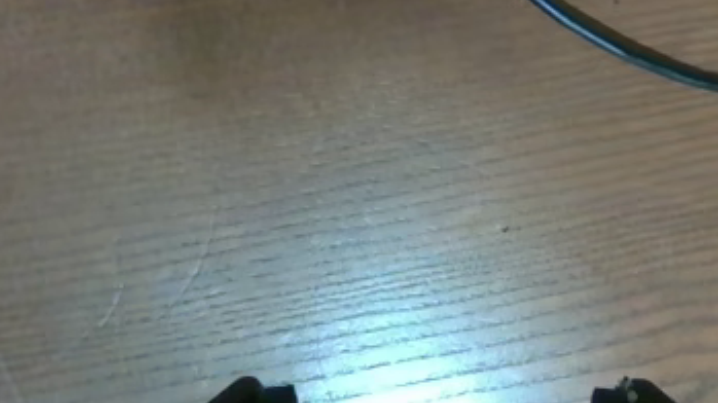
**Point 663,231 — depth? Answer in centimetres. Format: JSON**
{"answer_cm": 22.5}

**What's the distance between point 583,142 and point 317,132? Answer in centimetres. Format: JSON**
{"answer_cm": 8.8}

**Is point 346,196 more distant from the camera than 50 centimetres? Format: JSON**
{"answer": false}

**How far is point 566,317 from where the picture was taken? Answer in centimetres. Format: JSON**
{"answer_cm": 22.8}

**depth of point 317,132
Answer in centimetres. Format: JSON**
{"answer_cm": 20.9}

**Depth reading at point 570,375? Answer in centimetres. Format: JSON**
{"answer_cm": 23.2}

